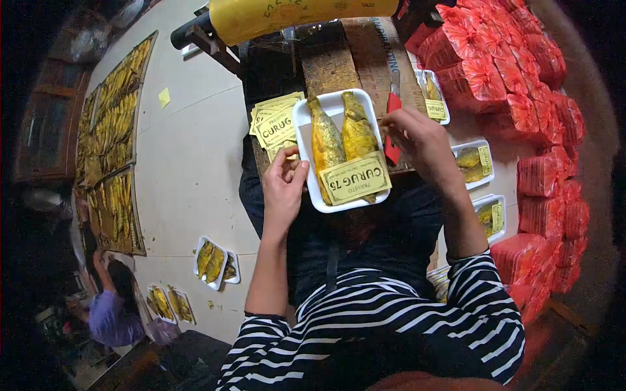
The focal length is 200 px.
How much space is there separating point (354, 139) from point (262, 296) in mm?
296

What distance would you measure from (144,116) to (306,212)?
92.6 centimetres

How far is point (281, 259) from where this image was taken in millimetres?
314

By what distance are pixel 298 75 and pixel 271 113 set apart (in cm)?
9.3

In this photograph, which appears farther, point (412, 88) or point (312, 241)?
point (312, 241)

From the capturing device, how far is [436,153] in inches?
8.08

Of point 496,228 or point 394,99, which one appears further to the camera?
point 496,228

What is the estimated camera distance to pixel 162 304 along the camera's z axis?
0.65 m

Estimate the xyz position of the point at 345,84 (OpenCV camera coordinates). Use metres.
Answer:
(0.044, -0.195, 0.297)

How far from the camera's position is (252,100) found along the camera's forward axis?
352 mm

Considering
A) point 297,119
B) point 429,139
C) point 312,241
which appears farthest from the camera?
point 312,241

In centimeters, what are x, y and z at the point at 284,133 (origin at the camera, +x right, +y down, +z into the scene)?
(-6.4, -12.4, 35.9)

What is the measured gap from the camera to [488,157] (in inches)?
20.16

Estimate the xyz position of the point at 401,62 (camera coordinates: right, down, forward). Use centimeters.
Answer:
(16.8, -27.8, 31.3)

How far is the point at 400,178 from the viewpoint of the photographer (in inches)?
17.17

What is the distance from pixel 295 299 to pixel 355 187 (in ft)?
1.03

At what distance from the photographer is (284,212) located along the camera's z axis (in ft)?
0.93

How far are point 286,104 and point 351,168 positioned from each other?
7.18 inches

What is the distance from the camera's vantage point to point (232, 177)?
609mm

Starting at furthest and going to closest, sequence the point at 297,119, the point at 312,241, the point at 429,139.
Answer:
the point at 312,241 > the point at 297,119 > the point at 429,139

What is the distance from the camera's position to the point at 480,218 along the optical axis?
0.48m

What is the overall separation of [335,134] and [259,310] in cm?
32.0

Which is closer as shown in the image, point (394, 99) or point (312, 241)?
point (394, 99)
